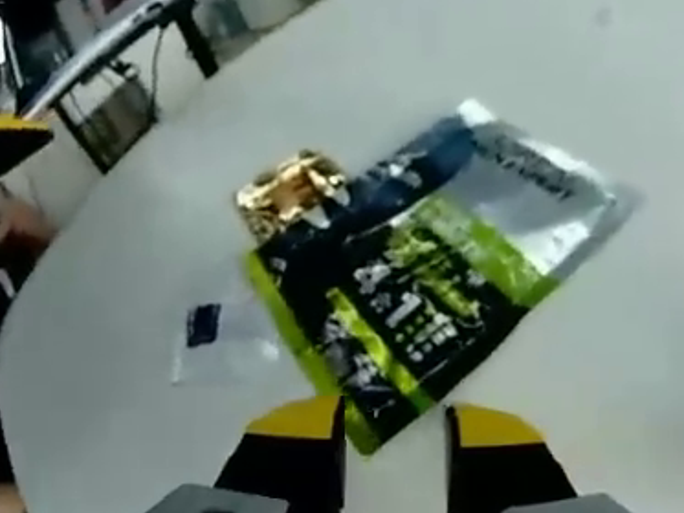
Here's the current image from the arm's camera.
<question>The spot at (330, 52) or the desk near (668, 98): which one is nearer the camera?</question>
<answer>the desk near (668, 98)</answer>
<question>I want to know how far the desk near (668, 98) is from the spot at (637, 314).</question>
<answer>about 0.161 metres</answer>
<question>How far does the spot at (134, 347) lie from the point of view of this shot?</question>
<answer>about 0.199 metres</answer>
<question>distance from camera to the spot at (637, 314)?</question>
<answer>about 0.111 metres</answer>
<question>I'd like the distance from the camera to the spot at (285, 92).</question>
<answer>about 0.330 metres</answer>
